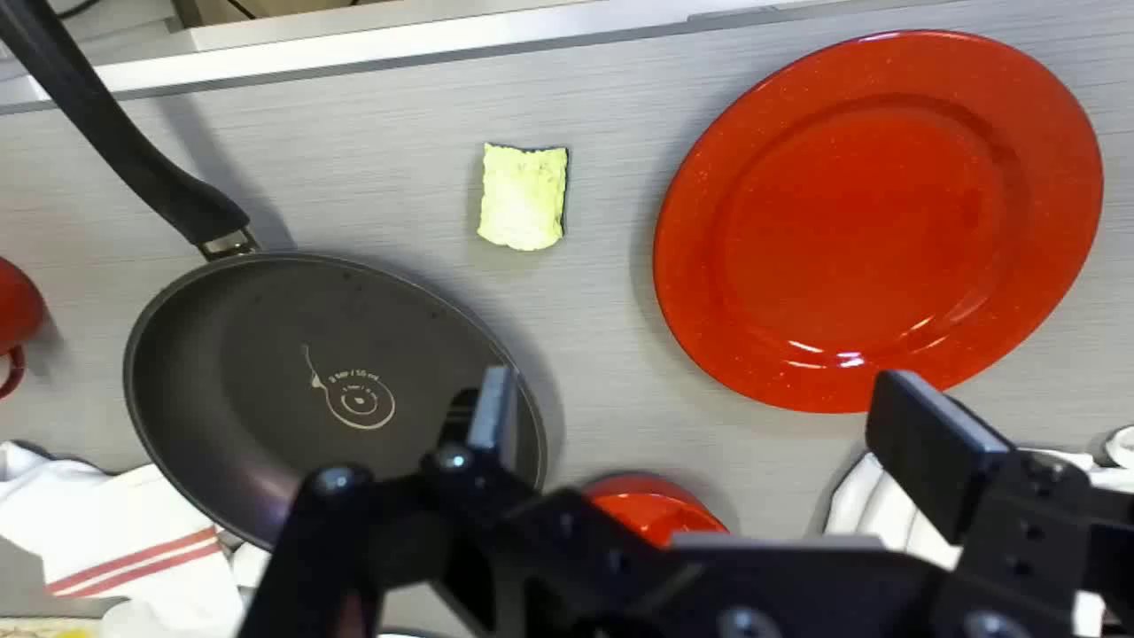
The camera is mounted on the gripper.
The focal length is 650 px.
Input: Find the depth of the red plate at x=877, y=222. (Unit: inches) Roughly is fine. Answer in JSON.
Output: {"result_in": 16}
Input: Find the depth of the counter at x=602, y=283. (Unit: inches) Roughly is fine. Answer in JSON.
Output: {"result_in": 18}
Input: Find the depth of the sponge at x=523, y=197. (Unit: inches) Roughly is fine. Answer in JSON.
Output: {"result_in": 16}
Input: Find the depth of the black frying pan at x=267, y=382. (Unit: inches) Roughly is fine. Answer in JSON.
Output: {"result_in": 21}
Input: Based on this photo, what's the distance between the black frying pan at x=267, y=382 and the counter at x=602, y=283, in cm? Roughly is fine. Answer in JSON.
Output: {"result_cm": 29}
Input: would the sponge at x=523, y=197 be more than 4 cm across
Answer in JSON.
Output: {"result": true}
